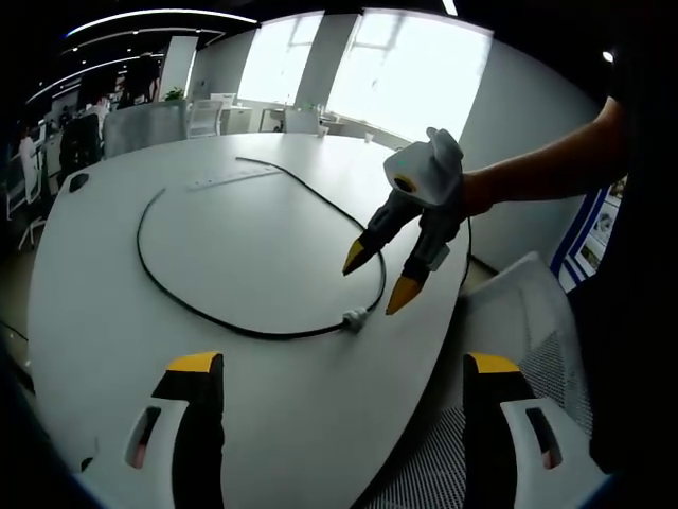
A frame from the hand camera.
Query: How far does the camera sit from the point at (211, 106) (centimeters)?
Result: 210.0 cm.
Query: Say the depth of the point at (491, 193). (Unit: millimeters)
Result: 233 mm.
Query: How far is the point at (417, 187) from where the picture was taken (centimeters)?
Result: 20.7 cm.
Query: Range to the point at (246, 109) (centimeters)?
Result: 282.7 cm.
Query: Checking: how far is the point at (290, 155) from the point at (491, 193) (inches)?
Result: 30.6 in.
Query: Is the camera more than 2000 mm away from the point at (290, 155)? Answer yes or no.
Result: No.
